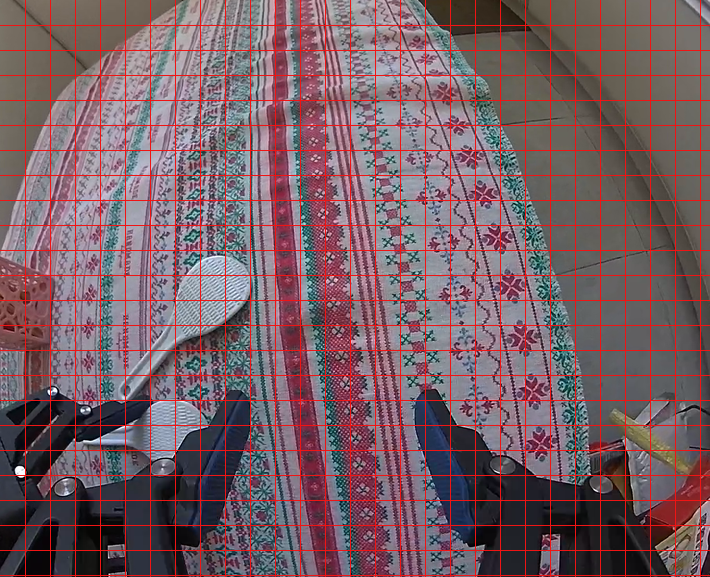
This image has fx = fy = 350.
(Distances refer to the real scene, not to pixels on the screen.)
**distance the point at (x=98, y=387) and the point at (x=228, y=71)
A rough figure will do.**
314 mm.

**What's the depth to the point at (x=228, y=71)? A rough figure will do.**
289 mm.

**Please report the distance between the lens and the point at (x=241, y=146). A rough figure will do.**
245 mm.

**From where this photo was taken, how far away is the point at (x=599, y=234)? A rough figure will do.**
489 mm.

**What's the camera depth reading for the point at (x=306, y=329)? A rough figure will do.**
198 mm.

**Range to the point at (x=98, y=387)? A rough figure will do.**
216 mm.

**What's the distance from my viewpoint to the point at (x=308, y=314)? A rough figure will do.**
198 mm.

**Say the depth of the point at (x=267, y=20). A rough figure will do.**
306 mm.

